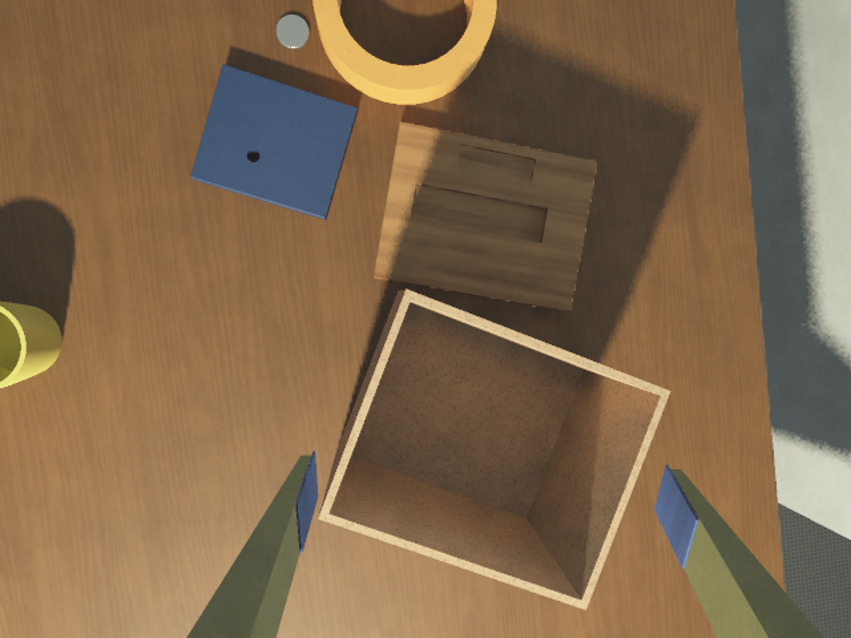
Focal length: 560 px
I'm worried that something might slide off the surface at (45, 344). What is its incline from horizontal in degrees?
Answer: 85
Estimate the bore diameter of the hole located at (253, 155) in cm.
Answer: 0.7
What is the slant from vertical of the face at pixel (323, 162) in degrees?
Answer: 90
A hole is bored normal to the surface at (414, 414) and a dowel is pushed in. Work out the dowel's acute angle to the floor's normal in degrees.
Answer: 0
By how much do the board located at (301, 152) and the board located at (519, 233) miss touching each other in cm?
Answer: 2.6
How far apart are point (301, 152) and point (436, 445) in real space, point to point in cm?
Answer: 19.2
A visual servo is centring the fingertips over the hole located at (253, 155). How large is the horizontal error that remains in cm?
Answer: 16.1
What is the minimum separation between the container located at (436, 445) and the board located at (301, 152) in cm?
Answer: 6.0
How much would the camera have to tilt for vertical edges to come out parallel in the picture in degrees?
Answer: 85
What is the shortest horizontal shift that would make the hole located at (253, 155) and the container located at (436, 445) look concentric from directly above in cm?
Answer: 19.5
